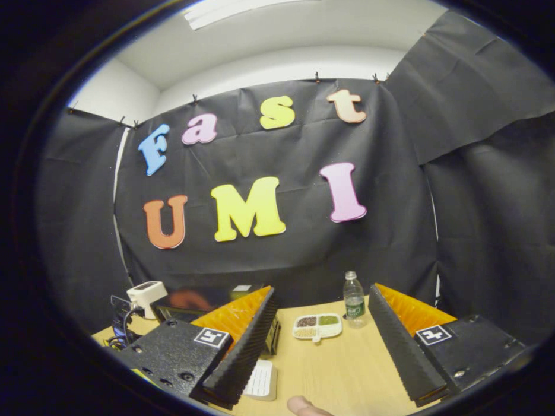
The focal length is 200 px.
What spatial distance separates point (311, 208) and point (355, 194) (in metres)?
0.213

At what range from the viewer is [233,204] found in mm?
916

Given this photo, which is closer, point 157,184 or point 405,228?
point 405,228

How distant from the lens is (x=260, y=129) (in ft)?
3.151

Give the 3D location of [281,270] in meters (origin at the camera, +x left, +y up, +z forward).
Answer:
(-0.011, -0.322, 0.838)

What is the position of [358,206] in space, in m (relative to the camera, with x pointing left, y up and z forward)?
(-0.359, 0.007, 0.805)

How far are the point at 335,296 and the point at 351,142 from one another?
0.854 metres

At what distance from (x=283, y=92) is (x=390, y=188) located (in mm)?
880

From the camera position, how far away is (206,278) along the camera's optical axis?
85.4cm

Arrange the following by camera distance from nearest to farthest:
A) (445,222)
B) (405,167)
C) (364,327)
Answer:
(364,327)
(445,222)
(405,167)

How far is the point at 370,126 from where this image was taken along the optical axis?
82.8cm

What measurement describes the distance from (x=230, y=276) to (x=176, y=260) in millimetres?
300

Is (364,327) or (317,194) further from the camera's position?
(317,194)

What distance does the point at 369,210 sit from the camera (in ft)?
2.635

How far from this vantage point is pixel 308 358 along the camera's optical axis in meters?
0.347

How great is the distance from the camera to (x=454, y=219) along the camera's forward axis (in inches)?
21.70

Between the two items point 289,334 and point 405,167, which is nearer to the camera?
point 289,334

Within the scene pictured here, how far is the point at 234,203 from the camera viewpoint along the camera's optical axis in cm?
91.7

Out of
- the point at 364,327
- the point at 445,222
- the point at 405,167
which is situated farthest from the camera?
the point at 405,167

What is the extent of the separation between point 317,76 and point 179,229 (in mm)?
1321

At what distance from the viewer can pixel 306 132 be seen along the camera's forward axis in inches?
36.10

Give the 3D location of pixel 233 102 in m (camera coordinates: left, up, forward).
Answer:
(0.300, 0.713, 0.986)

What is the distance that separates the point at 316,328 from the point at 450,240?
0.706 m
